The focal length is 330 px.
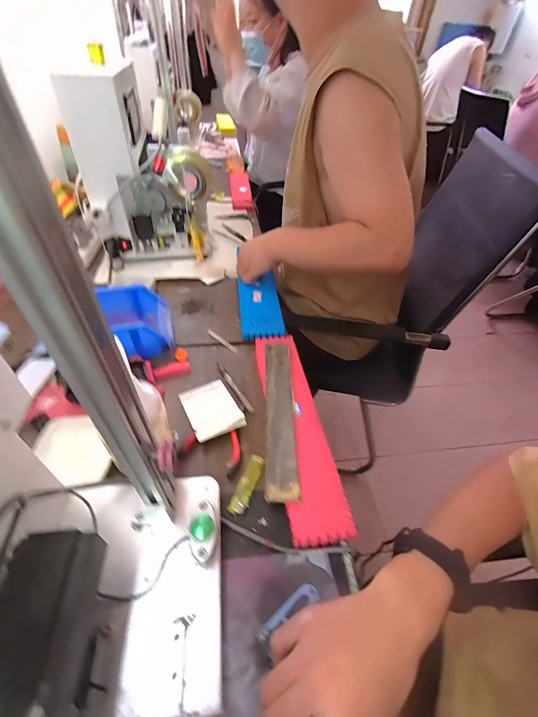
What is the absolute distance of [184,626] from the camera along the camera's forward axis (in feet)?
0.971

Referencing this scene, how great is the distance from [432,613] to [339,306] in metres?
0.597

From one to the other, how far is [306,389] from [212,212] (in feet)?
2.562

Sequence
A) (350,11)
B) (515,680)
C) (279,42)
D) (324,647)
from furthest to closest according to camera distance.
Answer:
1. (279,42)
2. (350,11)
3. (515,680)
4. (324,647)

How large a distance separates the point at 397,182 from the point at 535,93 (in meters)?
1.692

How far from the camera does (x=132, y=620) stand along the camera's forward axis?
0.299 m

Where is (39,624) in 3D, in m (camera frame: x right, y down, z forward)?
(-0.154, 0.179, 0.216)

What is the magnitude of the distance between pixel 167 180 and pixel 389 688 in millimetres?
889

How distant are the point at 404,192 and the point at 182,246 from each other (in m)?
0.507

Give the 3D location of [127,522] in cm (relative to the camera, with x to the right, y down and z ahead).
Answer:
(-15.8, 18.4, 36.2)

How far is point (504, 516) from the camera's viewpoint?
0.355m

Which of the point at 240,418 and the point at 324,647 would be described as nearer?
the point at 324,647

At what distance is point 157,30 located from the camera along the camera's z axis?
52.51 inches

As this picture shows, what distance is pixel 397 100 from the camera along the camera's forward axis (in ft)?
1.619

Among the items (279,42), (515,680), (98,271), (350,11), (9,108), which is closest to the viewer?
(9,108)

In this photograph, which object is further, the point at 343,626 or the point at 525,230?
the point at 525,230

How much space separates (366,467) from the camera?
3.810 feet

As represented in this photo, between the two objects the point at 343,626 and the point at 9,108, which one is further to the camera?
the point at 343,626

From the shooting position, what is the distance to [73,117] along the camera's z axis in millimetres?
589

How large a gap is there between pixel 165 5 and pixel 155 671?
6.451ft

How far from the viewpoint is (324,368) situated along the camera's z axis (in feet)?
2.967

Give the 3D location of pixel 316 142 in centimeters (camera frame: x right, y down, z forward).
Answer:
(8.2, -37.2, 56.8)

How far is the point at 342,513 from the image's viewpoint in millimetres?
388
